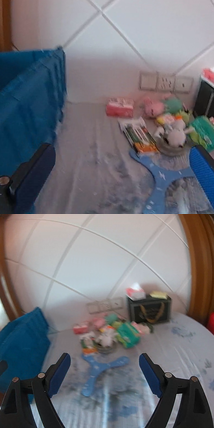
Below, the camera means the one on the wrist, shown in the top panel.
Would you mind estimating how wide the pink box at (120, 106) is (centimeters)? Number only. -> 11.6
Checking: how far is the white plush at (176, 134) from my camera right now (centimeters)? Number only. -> 52.4
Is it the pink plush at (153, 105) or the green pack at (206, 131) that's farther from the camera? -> pink plush
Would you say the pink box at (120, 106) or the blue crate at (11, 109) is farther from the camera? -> pink box
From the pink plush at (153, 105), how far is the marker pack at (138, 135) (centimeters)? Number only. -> 15.8
